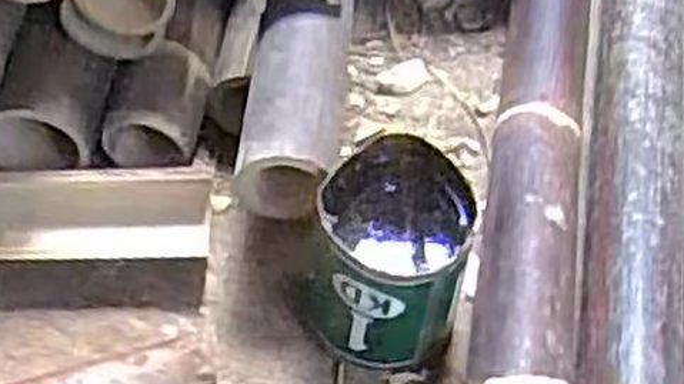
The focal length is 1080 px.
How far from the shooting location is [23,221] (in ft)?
2.44

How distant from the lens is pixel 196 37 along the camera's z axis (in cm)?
80.4

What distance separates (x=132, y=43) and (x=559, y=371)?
362 millimetres

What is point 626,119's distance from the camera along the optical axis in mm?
760

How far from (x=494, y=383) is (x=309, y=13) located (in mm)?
278

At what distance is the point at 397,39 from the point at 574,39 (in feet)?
0.49

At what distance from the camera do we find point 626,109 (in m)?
0.77

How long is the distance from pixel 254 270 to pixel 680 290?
11.27 inches

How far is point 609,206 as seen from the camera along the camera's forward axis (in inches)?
28.49

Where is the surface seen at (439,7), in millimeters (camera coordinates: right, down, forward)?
(83, -155, 918)

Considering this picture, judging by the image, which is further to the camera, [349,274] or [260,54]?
[260,54]

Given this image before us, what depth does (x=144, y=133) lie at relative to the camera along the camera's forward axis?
2.503ft

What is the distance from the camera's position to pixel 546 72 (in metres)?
0.80

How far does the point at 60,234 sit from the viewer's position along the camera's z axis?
2.461 ft

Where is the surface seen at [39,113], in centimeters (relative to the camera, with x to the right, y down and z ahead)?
(-20.3, -5.2, 74.0)

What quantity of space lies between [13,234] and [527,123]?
0.36 meters

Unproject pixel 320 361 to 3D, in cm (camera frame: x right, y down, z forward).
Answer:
(-1.4, 11.1, 70.1)

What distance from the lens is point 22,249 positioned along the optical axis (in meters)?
0.72

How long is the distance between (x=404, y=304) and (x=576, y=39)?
12.71 inches
